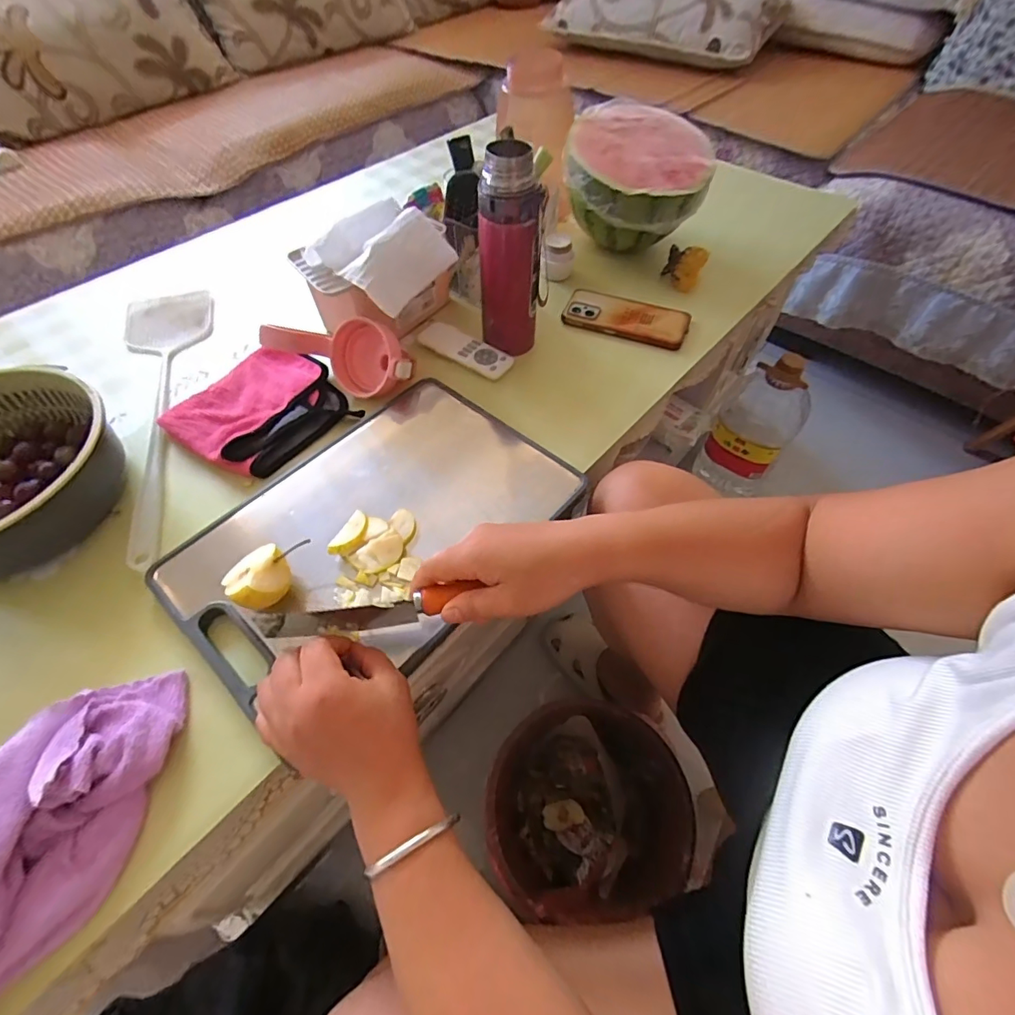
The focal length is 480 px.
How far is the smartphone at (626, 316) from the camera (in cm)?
64.9
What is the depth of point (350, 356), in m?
0.524
